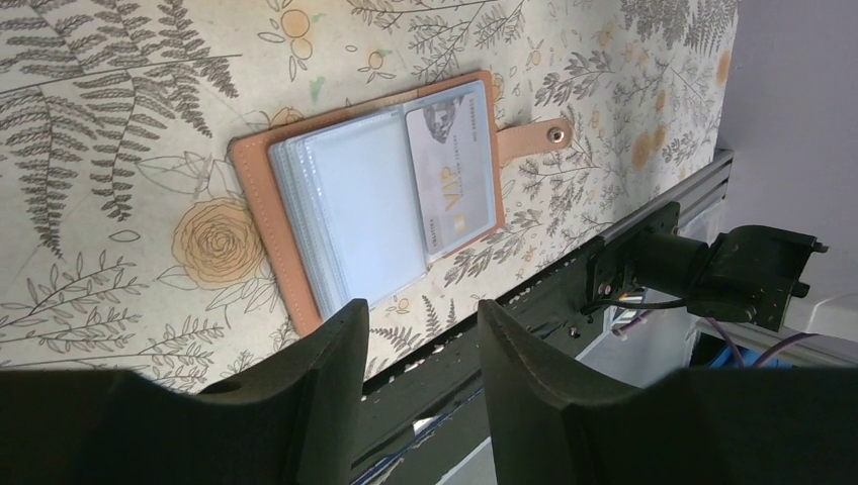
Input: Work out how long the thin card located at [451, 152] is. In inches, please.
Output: around 3.5 in
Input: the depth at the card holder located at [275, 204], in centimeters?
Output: Around 19.4 cm.
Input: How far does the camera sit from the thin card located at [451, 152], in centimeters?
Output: The thin card located at [451, 152] sits about 25.2 cm away.
